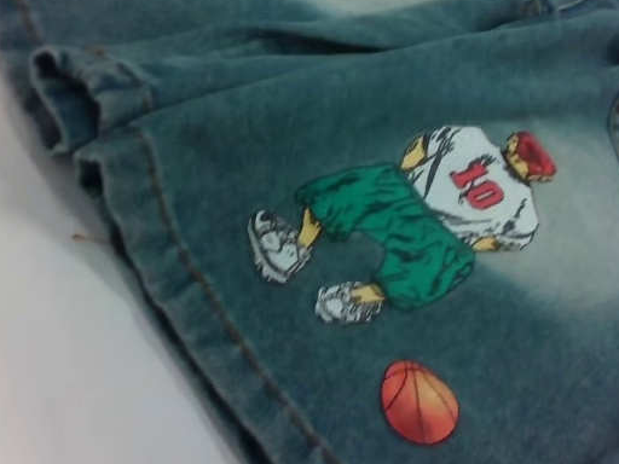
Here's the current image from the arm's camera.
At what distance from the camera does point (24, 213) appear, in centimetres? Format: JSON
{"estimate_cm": 20.5}
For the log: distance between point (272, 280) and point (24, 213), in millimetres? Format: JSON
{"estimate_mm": 75}
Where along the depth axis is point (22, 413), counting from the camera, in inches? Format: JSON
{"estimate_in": 7.1}
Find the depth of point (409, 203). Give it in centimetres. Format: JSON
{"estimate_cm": 27.3}
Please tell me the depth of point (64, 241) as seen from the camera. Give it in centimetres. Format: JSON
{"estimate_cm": 20.7}
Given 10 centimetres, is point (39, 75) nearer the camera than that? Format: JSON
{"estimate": false}
